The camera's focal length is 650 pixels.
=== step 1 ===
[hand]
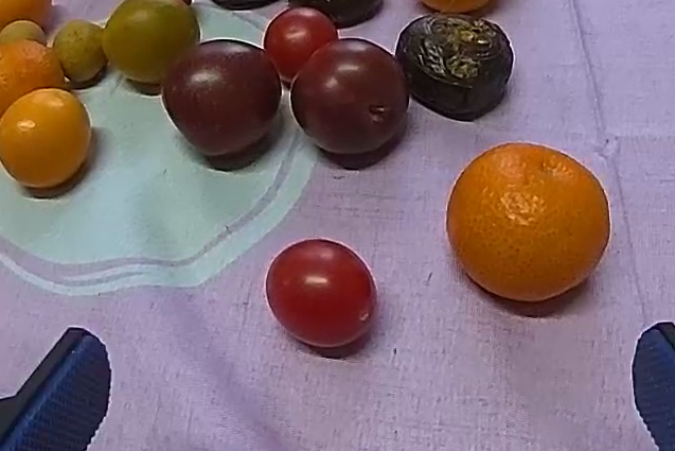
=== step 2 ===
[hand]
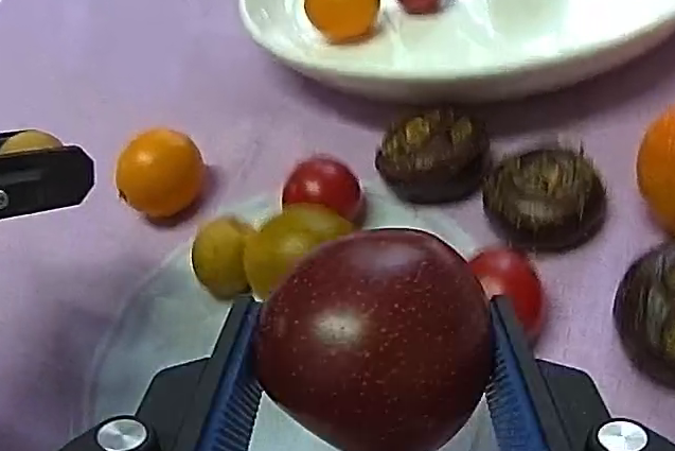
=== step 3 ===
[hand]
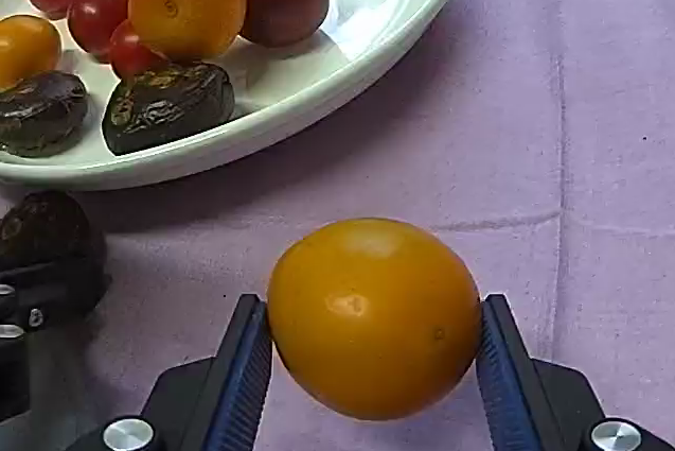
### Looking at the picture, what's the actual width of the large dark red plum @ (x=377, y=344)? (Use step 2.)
1.5 inches, roughly.

